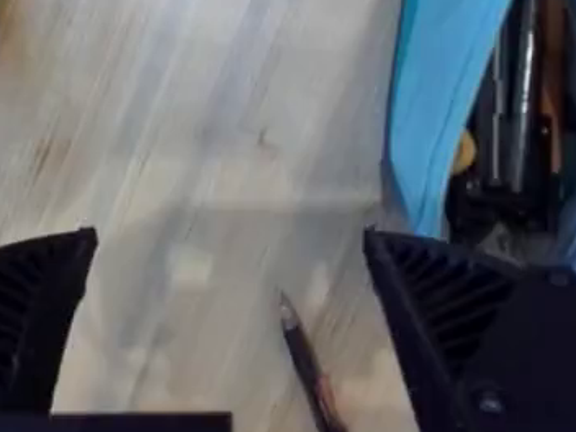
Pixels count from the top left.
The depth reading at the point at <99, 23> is 36 cm.
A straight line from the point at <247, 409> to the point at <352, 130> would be 19 cm long.
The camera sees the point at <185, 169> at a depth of 37 cm.
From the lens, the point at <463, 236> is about 35 cm away.
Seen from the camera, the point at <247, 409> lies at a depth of 39 cm.
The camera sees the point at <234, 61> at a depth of 37 cm.
